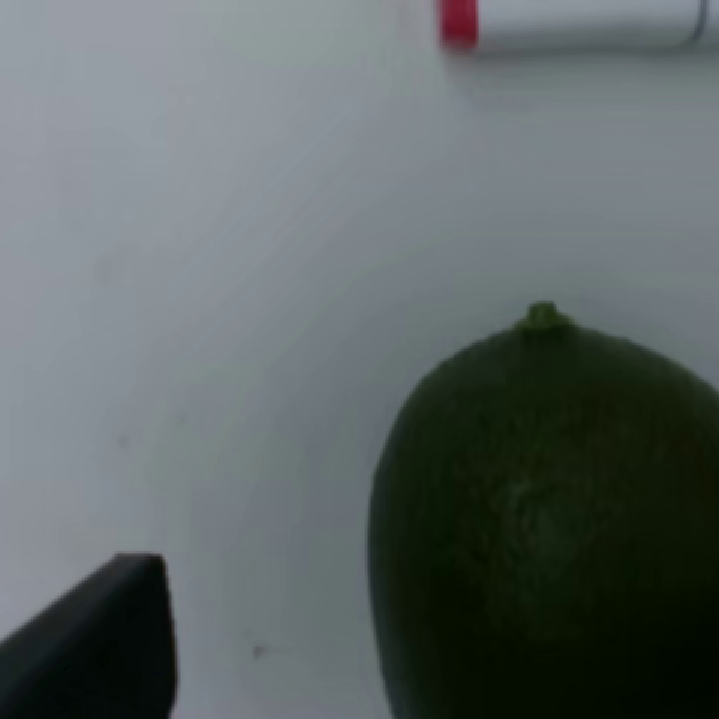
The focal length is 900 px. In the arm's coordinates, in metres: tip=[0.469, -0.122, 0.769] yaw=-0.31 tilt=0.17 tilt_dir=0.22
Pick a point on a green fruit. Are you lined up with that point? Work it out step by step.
Green fruit: pixel (578, 553)
Going straight down, the gripper lands at: (488, 598)
Error right in the picture ≈ 0.005 m
Error up in the picture ≈ 0.018 m
Picture right, in the arm's axes = (cos(yaw), sin(yaw)) = (cos(-0.31), sin(-0.31)) = (0.952, -0.305)
Picture up, in the arm's axes = (-sin(yaw), cos(yaw)) = (0.305, 0.952)
Move = error right * picture right + error up * picture up = 0.005 * (0.952, -0.305) + 0.018 * (0.305, 0.952) = (0.010, 0.016) m
Target = tip + move = (0.469, -0.122) + (0.010, 0.016) = (0.479, -0.106) m
Length of the move = sqrt(0.010^2 + 0.016^2) = 0.019 m
Lined up (within 0.02 m)? 0.019 < 0.02, so yes
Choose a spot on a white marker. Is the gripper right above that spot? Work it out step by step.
White marker: pixel (481, 26)
Going straight down, the gripper lands at: (488, 598)
Error right in the picture ≈ 0.005 m
Error up in the picture ≈ 0.073 m
Picture right, in the arm's axes = (cos(yaw), sin(yaw)) = (cos(-0.31), sin(-0.31)) = (0.952, -0.305)
Picture up, in the arm's axes = (-sin(yaw), cos(yaw)) = (0.305, 0.952)
Move = error right * picture right + error up * picture up = 0.005 * (0.952, -0.305) + 0.073 * (0.305, 0.952) = (0.027, 0.068) m
Target = tip + move = (0.469, -0.122) + (0.027, 0.068) = (0.496, -0.054) m
Length of the move = sqrt(0.027^2 + 0.068^2) = 0.073 m
Lined up (within 0.02 m)? 0.073 >= 0.02, so no
